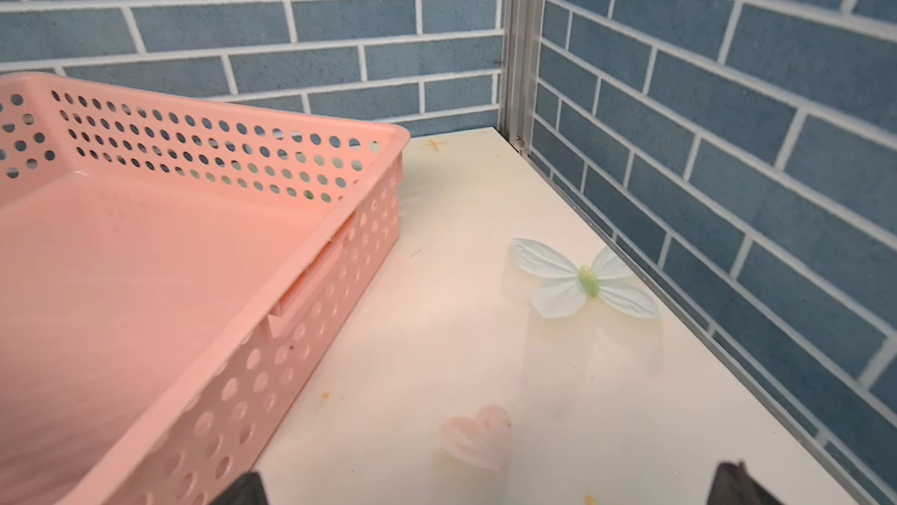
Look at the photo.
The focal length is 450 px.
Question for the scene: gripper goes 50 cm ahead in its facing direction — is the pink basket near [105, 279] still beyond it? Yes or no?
No.

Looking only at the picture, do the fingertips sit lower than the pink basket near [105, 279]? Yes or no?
Yes.

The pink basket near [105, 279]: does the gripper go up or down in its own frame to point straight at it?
In the end effector's frame, the vertical direction toward the pink basket near [105, 279] is down.

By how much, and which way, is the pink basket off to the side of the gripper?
Roughly 25.1 cm to the left for the pink basket.

